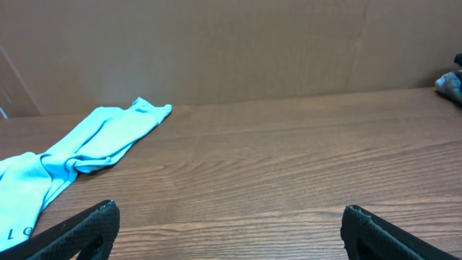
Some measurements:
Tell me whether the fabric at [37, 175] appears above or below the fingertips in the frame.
above
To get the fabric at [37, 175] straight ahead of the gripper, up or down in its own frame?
down
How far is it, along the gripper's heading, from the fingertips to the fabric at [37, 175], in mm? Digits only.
216
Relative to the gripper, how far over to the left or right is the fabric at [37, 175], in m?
left by 0.295
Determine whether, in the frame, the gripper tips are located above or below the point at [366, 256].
above
